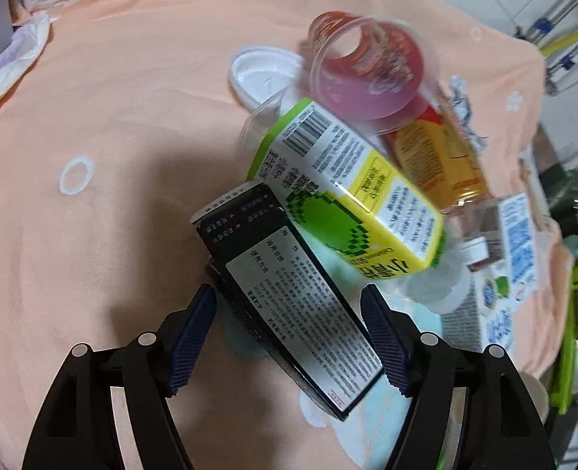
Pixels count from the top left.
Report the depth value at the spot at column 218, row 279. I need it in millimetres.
It's about 113 mm away.
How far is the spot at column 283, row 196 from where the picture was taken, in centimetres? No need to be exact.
Somewhere near 13 cm.
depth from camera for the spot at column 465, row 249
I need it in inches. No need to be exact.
Depth: 6 in.
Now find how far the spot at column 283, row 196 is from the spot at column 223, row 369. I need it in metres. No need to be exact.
Approximately 0.09 m.
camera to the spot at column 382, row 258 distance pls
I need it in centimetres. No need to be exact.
That's 12 cm.
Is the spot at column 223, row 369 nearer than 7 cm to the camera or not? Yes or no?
no
